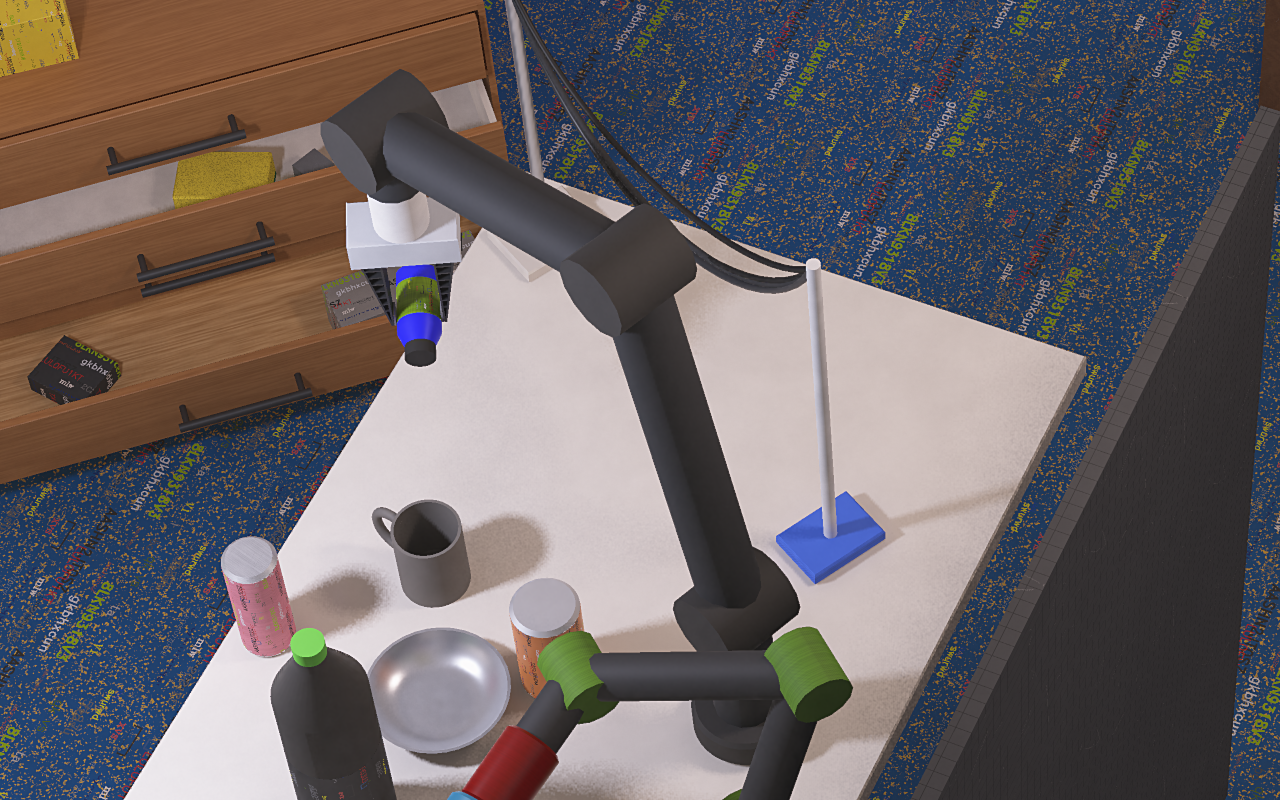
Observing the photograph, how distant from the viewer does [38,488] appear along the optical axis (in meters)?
4.993

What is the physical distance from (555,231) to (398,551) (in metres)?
0.556

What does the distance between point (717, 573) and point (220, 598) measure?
1.375 meters

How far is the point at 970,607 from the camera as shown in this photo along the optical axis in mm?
4793

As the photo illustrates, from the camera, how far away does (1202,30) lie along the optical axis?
5.287 metres

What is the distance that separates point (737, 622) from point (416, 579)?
398 millimetres

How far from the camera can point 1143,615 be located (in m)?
3.826

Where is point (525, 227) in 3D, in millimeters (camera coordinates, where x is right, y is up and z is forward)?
(-96, 145, 3469)

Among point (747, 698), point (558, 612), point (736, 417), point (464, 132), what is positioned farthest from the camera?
point (464, 132)

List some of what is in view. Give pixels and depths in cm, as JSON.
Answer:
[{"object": "can", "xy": [258, 596], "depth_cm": 384.7}]

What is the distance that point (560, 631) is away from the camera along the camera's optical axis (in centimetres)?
378.4

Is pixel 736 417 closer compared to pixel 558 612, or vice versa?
pixel 558 612

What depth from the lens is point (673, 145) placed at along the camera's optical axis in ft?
17.188

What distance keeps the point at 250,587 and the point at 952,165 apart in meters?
1.618

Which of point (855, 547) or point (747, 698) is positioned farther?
point (855, 547)

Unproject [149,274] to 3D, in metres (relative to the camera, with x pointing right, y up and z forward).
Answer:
(-0.554, 0.142, 4.661)

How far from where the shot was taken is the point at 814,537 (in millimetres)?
3951

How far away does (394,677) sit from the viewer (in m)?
3.897
